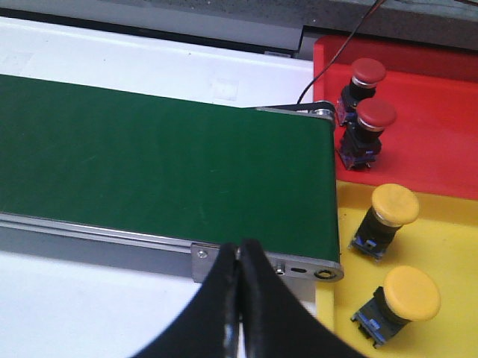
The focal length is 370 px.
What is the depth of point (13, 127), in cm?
32.7
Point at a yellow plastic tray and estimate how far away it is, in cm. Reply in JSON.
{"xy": [438, 244], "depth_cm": 35.5}
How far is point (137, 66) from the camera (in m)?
0.501
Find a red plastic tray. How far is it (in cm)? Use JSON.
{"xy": [429, 156], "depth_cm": 42.6}
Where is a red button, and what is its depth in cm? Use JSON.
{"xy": [367, 70], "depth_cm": 39.4}
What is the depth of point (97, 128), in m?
0.332
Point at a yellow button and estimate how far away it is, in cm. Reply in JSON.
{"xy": [412, 294], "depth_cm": 24.5}
